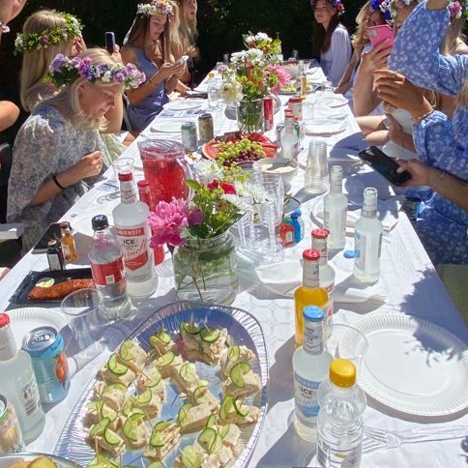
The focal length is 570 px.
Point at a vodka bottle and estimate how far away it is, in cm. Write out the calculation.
Position in the image: (308, 372)
Edges: (303, 439), (313, 307)
Size in pixels = √((313 - 303)² + (439 - 307)²) = 132 px
True size ≈ 16.2 cm
Distance = focal length · true size / size in pixels = 570 · 16.2 / 132 = 70.0 cm
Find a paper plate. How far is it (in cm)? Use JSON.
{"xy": [418, 366], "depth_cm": 79.9}
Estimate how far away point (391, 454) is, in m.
0.68
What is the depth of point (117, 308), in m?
0.95
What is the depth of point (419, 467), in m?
0.67
